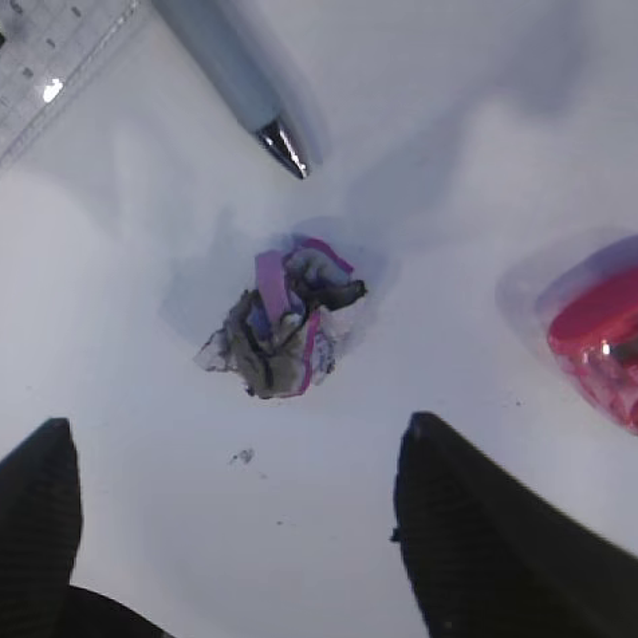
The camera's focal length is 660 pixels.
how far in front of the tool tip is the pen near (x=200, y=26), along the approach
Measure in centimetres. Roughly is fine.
6 centimetres.
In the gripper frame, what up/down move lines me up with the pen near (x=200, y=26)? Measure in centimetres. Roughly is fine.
Up 7 centimetres.
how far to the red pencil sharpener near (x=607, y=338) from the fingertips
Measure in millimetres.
95 millimetres.
